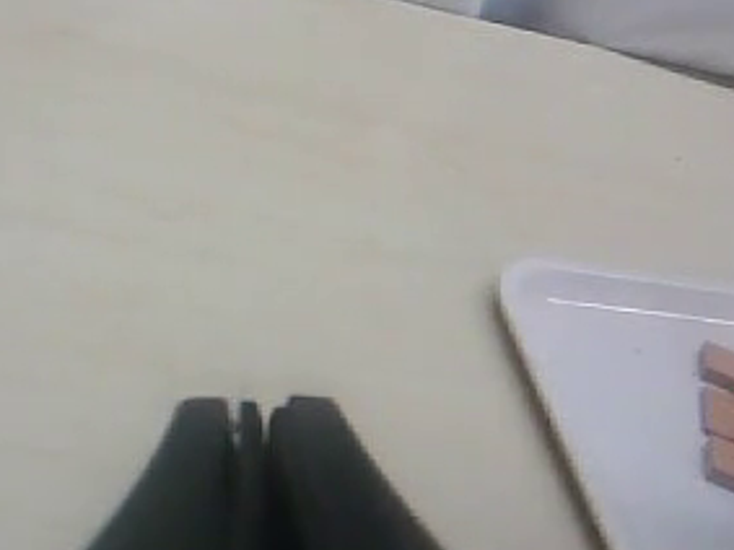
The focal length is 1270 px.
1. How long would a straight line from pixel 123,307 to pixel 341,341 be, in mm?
79 millimetres
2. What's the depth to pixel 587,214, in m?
I'd say 0.586 metres.
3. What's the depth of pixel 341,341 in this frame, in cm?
About 45.6 centimetres from the camera.
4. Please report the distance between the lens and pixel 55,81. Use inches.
I'd estimate 21.0 inches.
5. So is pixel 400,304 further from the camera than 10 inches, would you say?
yes
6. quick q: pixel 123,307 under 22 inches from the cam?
yes
